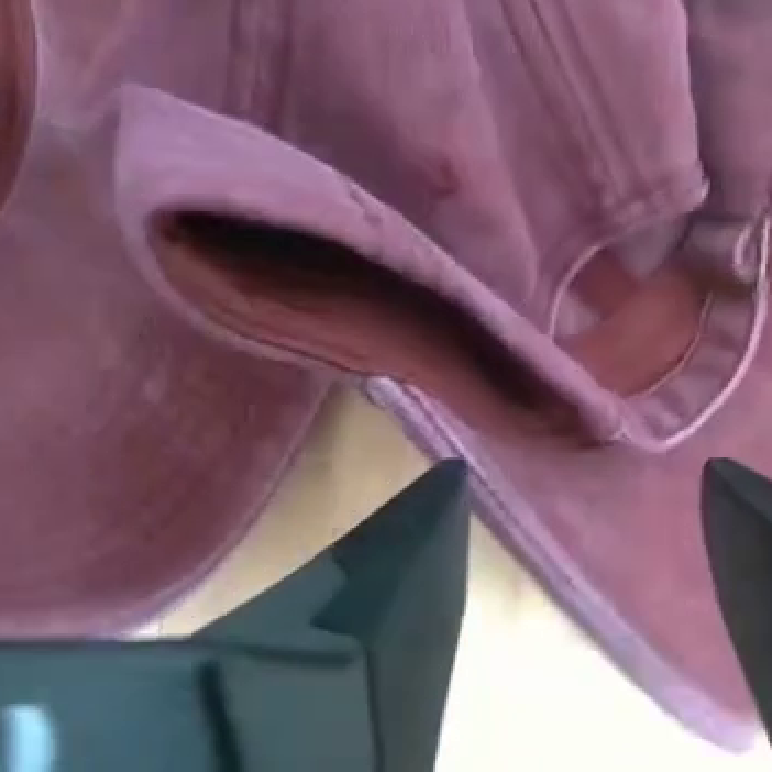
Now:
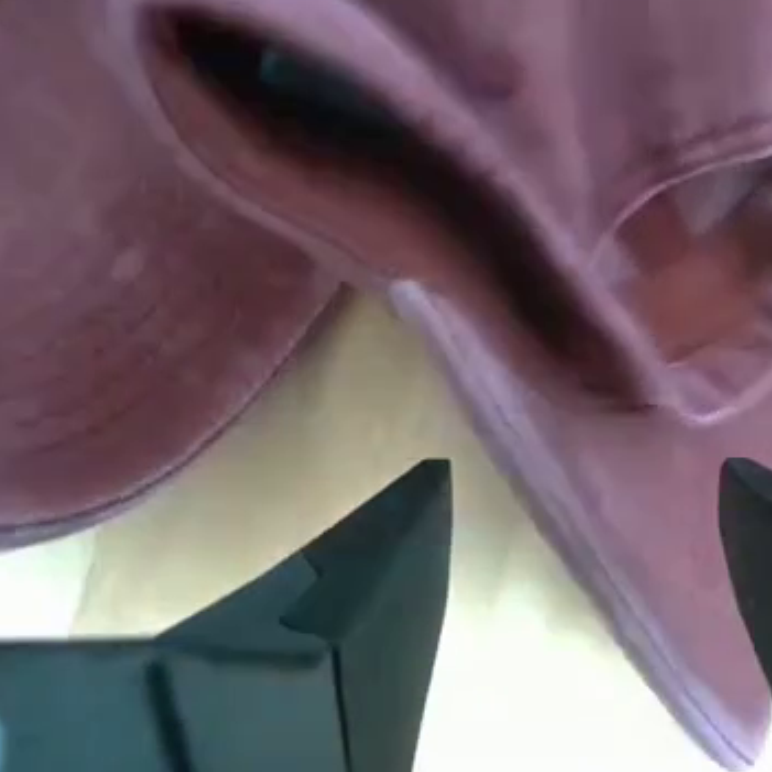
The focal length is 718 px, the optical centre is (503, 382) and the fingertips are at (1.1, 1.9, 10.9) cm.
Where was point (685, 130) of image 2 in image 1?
[615, 194]
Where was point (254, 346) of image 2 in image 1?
[269, 441]
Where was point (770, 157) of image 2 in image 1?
[695, 206]
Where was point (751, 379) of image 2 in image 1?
[705, 401]
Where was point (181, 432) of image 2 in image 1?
[220, 527]
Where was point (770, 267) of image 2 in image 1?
[712, 296]
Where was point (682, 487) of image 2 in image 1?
[652, 507]
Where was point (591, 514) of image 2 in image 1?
[568, 549]
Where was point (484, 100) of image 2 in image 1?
[433, 199]
